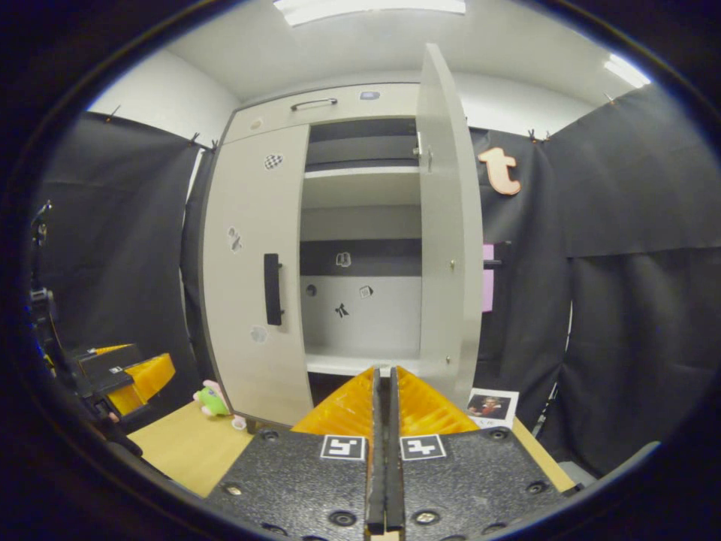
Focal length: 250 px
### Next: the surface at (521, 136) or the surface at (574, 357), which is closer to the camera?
The surface at (574, 357) is the nearer one.

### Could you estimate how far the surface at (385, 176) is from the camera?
Roughly 0.433m from the viewpoint.

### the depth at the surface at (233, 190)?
Around 0.458m.

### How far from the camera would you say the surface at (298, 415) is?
Close to 0.475m.

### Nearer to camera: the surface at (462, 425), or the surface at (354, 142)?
Closer: the surface at (462, 425)

